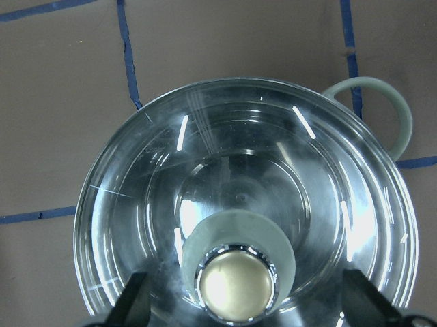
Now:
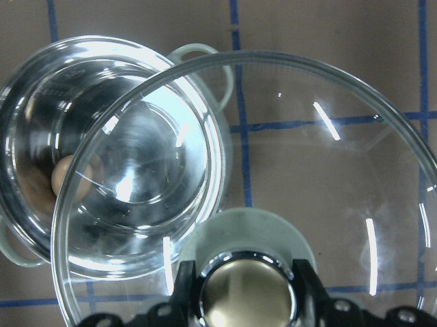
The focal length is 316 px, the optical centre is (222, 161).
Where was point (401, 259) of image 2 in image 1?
out of view
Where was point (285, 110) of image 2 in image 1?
[421, 145]
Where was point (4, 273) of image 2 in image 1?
out of view
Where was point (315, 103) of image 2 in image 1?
out of view
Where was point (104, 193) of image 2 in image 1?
hidden
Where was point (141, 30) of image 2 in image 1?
[235, 64]
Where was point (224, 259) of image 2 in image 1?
moved
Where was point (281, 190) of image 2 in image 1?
[423, 244]
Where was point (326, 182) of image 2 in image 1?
out of view
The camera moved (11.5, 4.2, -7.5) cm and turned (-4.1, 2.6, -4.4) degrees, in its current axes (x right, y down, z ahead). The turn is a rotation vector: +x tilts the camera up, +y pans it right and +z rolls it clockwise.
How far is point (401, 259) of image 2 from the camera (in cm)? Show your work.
In image 1: out of view, so can't triangulate
Depth ≈ 43.9 cm
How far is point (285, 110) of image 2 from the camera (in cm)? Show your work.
In image 1: (421, 145)
Lens distortion: small
With the camera's turn undone = (421, 145) rotated by (4.1, -2.6, 4.4) degrees = (404, 137)
Shift in x = 404 - 285 = 119 px
Pixels from centre = 404 - 222 = 182 px
Depth = (focal length × move right - pixels from centre × move ahead) / shift = (316 × 11.5 - 182 × (-7.5)) / 119 = (3634 - (-1365)) / 119 = 4999 / 119 = 42.0 cm
